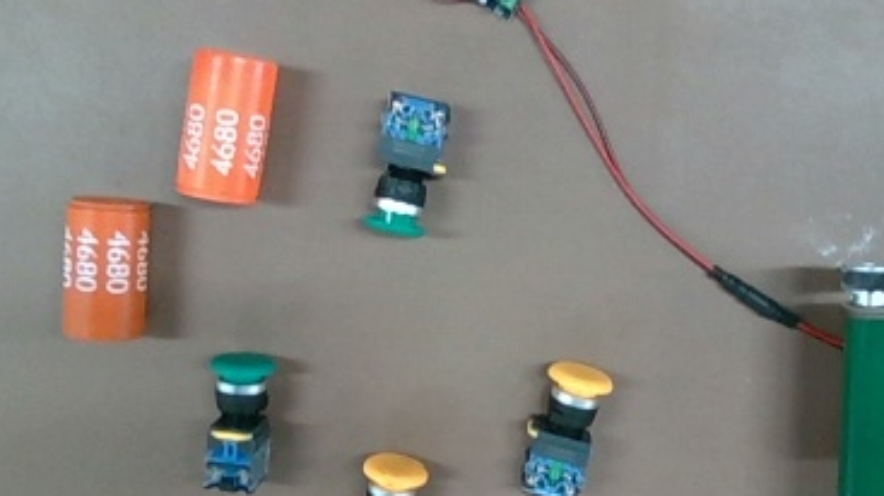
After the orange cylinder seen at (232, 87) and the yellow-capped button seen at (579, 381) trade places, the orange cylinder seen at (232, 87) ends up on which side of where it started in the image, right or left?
right
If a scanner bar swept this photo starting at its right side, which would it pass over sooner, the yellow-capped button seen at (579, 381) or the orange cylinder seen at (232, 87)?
the yellow-capped button
